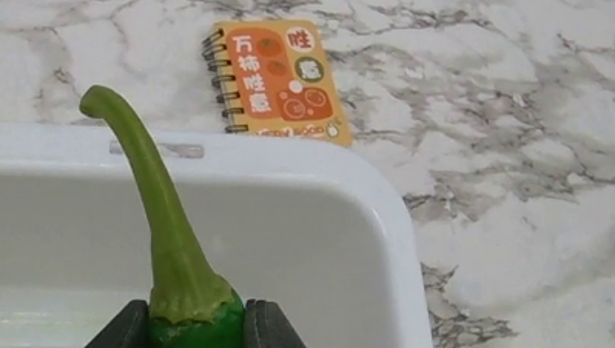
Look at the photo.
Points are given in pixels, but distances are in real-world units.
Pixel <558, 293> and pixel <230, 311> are 15 inches apart.
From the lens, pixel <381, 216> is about 11 inches away.
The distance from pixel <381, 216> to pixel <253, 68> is 8 inches.
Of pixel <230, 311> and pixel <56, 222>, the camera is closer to pixel <230, 311>.
